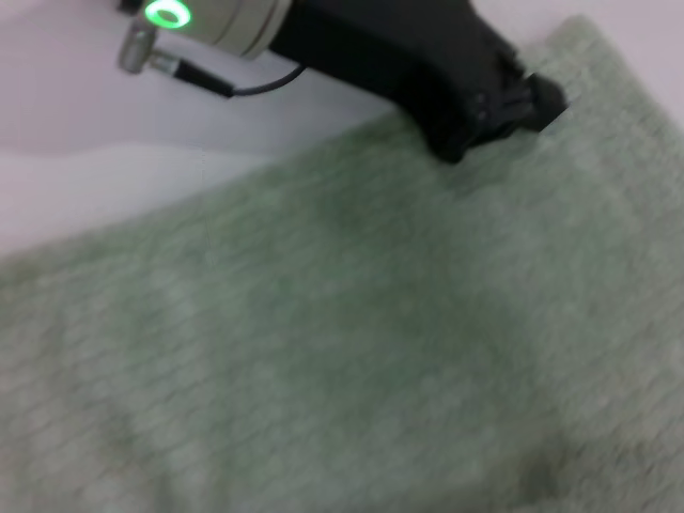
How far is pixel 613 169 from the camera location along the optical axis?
0.301 meters

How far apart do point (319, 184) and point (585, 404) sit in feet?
0.476

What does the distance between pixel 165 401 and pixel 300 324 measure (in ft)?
0.198

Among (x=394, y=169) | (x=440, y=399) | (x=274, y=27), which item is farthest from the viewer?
(x=394, y=169)

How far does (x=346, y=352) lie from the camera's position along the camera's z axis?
0.264m

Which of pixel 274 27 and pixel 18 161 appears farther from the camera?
pixel 18 161

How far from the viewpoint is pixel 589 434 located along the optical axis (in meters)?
0.257

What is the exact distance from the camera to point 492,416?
25.8 centimetres

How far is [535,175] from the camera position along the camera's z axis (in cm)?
29.8

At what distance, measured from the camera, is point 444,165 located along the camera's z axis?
29.8 centimetres

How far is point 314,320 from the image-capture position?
0.269 m

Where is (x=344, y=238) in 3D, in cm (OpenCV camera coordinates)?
(-0.2, -0.8, 28.3)

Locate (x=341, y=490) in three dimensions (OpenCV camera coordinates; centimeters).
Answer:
(-0.3, 8.7, 24.4)

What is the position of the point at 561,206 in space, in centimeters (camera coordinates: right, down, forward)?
(9.6, -2.3, 29.3)

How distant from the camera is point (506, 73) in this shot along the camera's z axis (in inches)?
10.60

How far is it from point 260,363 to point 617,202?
17.4 cm

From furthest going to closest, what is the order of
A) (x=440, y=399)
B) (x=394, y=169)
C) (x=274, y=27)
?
(x=394, y=169) → (x=440, y=399) → (x=274, y=27)

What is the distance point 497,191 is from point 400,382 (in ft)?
0.324

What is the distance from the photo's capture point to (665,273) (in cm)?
28.3

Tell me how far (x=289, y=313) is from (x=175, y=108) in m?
0.115

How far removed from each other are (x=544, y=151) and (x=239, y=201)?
0.468 feet

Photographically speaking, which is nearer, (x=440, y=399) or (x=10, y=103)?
(x=440, y=399)
